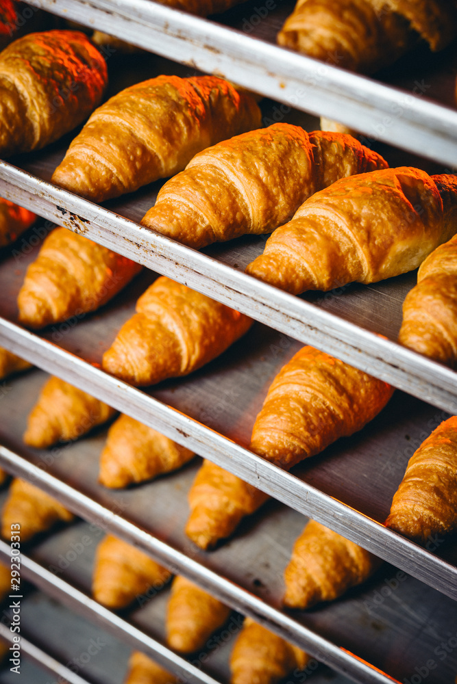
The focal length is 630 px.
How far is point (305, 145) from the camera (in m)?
0.379
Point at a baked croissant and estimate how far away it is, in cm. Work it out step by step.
Pixel: (254, 182)
Opposite edges: (143, 224), (359, 143)
Span in the image = sqrt((359 - 143)^2 + (224 - 143)^2) = 231 px
Actual span ≈ 13.5 cm
Distance = focal length * actual span / span in the image = 630 * 13.5 / 231 = 36.8 cm
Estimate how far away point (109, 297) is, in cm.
48.2
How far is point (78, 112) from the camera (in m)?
0.434
